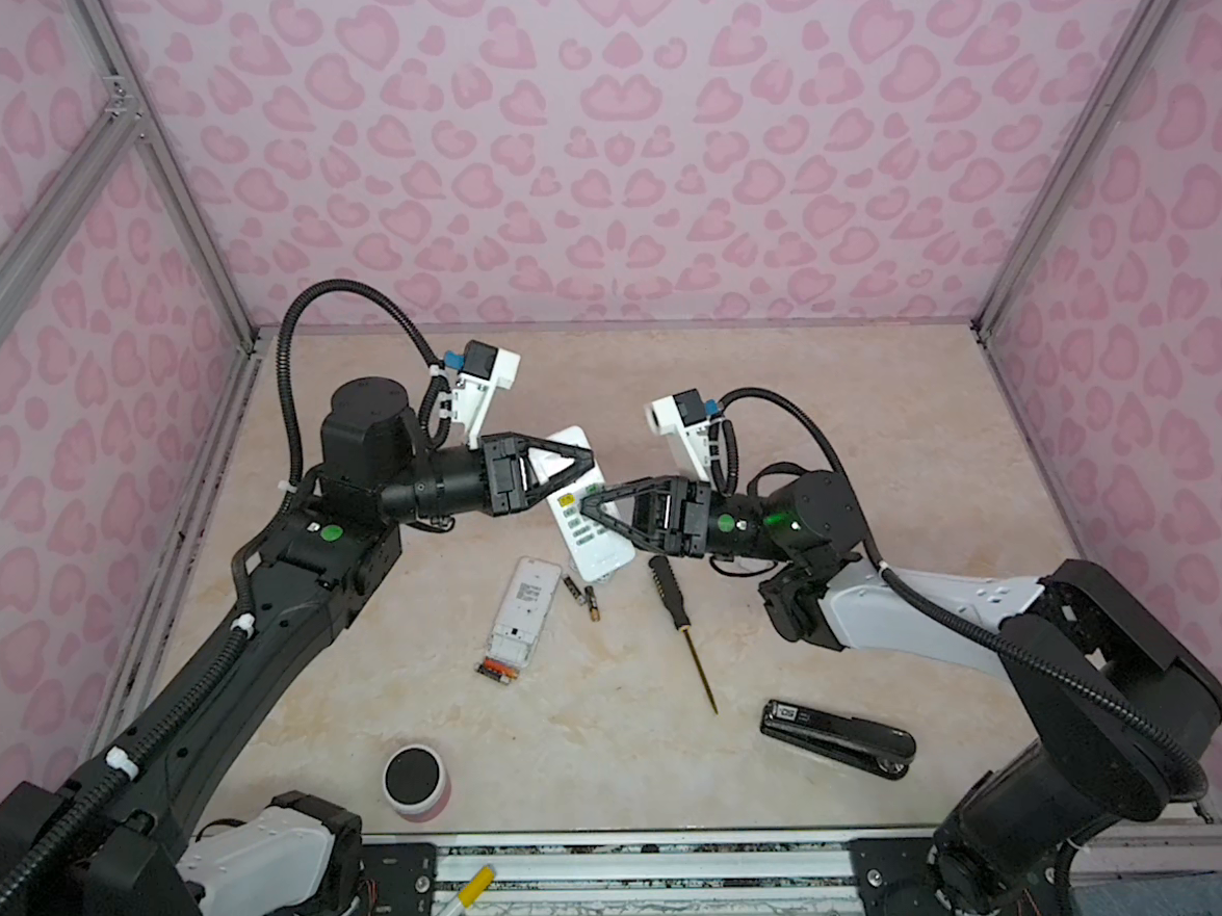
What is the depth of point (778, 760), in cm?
83.0
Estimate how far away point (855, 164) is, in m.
1.054
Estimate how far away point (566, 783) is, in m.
0.814
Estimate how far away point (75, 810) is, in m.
0.393
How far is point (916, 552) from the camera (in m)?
0.985
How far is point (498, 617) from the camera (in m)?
0.916
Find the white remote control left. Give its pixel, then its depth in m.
(529, 595), 0.923 m
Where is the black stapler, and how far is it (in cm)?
(884, 751), 79.4 cm
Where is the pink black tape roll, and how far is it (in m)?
(415, 781), 0.766 m
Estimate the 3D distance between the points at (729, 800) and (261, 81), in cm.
97.9
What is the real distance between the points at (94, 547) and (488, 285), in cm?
62.1
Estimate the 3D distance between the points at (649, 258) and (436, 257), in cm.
31.8
